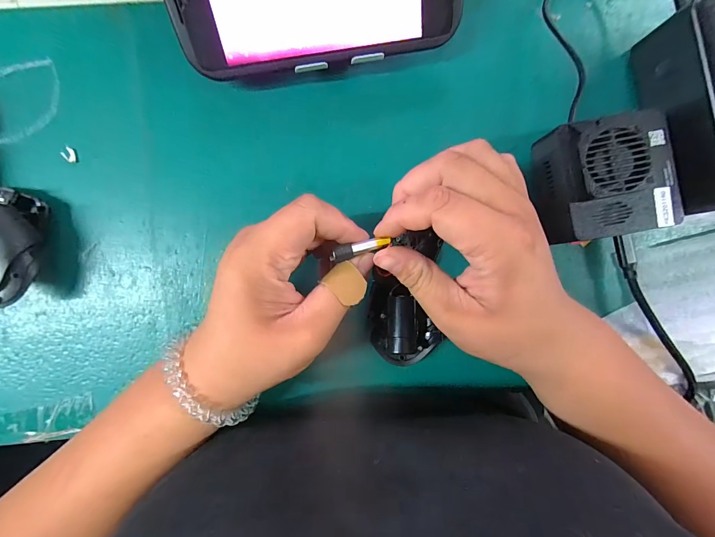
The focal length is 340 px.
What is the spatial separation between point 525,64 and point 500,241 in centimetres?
17.7

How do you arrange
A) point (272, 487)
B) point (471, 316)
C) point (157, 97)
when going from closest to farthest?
point (272, 487)
point (471, 316)
point (157, 97)

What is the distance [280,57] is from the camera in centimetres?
22.0

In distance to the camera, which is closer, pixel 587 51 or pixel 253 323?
pixel 253 323

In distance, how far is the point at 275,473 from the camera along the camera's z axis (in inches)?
6.02

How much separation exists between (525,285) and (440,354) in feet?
0.327

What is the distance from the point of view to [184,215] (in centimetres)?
23.9

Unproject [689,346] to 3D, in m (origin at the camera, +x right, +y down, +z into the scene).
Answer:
(0.234, 0.055, 0.241)

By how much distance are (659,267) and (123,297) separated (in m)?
0.385

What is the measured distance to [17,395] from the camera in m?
0.238

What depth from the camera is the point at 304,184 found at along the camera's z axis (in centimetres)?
24.1

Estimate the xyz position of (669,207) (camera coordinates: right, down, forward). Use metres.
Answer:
(0.200, -0.039, 0.218)

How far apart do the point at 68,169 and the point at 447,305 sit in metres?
0.270

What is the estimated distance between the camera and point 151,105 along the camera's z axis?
0.776 ft

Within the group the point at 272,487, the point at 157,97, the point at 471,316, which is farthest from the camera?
the point at 157,97

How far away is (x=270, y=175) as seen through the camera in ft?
0.802

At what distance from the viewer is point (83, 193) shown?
23.9 centimetres

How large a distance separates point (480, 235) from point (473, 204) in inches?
0.56

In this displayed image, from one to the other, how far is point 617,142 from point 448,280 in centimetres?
14.3

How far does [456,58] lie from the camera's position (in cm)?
24.4

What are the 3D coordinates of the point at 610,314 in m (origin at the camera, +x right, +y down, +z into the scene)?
(0.190, 0.034, 0.256)

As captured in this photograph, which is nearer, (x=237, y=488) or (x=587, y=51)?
(x=237, y=488)
